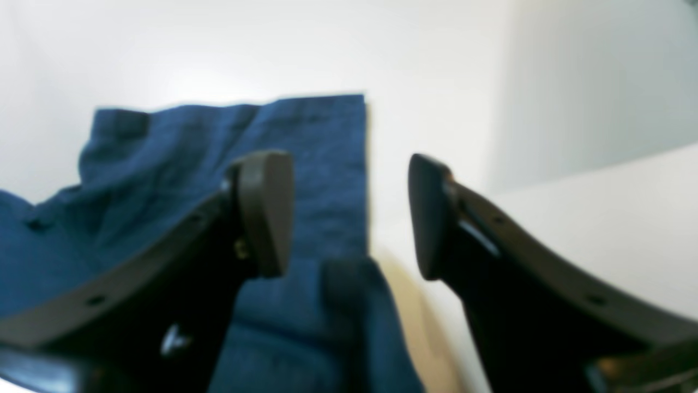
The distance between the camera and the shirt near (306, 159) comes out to 178 mm.
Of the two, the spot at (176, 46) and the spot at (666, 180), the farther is the spot at (176, 46).
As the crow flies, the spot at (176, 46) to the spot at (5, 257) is 166 mm.
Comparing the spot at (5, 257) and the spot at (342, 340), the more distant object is the spot at (5, 257).
